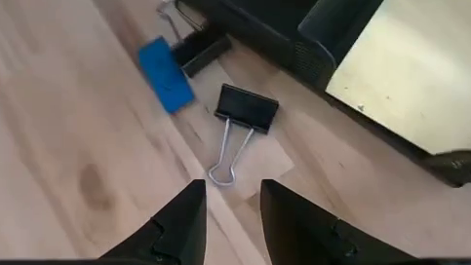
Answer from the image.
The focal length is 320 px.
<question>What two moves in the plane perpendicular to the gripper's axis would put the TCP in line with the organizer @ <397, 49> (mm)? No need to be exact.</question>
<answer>90 millimeters right and 41 millimeters up</answer>
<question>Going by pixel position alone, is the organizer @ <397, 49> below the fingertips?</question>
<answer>no</answer>
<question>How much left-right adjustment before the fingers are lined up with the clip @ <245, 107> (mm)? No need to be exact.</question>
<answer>11 millimeters right</answer>
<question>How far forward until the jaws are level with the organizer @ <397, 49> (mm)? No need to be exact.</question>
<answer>76 millimeters</answer>
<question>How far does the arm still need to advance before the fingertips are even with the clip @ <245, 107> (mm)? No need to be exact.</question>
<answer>74 millimeters</answer>
